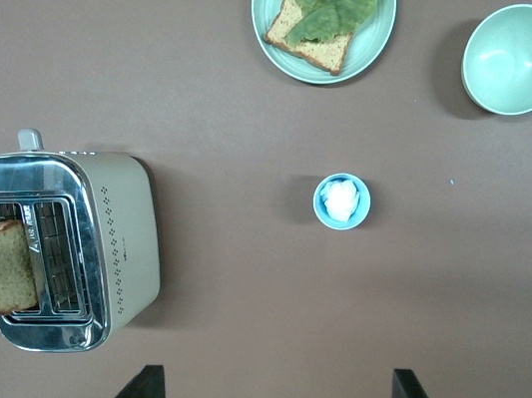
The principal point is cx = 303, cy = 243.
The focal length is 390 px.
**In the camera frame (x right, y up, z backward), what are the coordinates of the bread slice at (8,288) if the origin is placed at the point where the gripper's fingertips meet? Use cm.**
(-33.8, 0.9, -28.8)

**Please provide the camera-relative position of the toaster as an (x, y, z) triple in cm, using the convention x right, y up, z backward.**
(-25.7, 4.5, -45.1)

